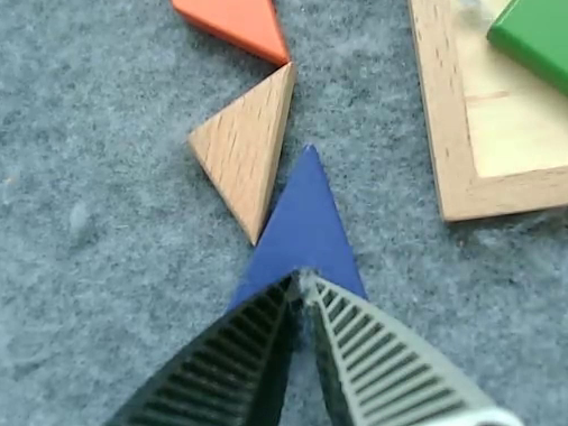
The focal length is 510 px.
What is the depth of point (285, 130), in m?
0.139
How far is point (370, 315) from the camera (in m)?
0.107
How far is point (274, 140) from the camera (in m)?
0.131
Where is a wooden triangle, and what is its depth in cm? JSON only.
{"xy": [246, 154], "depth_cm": 13.1}
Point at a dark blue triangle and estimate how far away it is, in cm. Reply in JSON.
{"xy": [305, 223], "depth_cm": 12.9}
